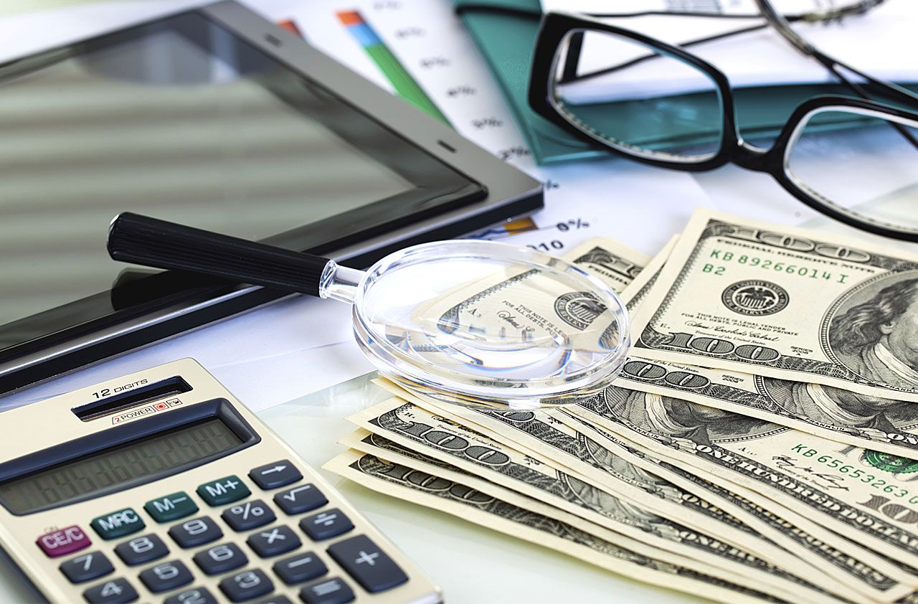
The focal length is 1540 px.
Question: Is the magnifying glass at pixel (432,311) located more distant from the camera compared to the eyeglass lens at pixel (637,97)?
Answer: No.

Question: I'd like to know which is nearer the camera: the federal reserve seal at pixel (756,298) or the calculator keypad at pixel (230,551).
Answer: The calculator keypad.

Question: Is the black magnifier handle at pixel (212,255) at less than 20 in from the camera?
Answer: Yes.

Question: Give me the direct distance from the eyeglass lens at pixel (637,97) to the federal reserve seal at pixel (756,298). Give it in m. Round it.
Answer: 0.09 m.

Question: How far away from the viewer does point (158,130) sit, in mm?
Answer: 422 mm.

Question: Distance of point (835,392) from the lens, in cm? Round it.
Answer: 35 cm.

